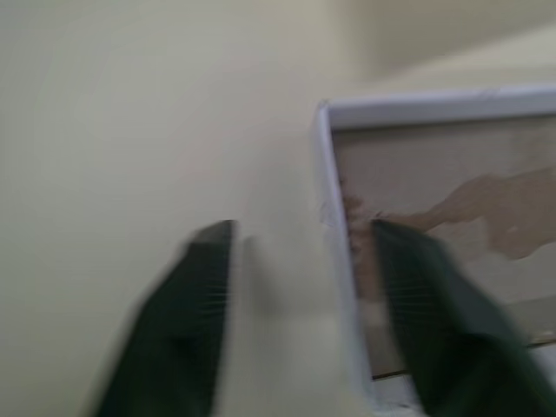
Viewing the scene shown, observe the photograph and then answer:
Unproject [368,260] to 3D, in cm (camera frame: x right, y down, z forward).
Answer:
(3.1, 1.7, 11.1)

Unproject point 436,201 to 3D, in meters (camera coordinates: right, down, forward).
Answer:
(0.056, -0.002, 0.117)

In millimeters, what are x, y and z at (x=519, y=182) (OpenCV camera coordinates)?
(89, -9, 123)

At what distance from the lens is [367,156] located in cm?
11.7

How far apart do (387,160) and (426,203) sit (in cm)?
2.0

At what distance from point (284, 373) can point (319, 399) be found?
0.012 m

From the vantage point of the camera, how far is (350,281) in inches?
3.79

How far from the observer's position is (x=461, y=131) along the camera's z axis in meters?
0.123

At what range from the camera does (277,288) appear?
110mm

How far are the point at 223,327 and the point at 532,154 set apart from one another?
127mm

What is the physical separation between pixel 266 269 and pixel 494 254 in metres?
0.078

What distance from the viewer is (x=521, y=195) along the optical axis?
0.122 meters

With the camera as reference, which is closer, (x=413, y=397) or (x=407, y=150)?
(x=413, y=397)

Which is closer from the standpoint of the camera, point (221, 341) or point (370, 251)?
point (221, 341)

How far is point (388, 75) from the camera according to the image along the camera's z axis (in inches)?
5.14

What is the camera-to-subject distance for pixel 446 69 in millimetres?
135

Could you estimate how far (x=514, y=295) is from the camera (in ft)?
0.372

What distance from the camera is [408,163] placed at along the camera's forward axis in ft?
0.387

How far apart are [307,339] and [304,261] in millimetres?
24

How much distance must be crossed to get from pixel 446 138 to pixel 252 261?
8.1cm

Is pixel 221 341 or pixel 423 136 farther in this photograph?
pixel 423 136
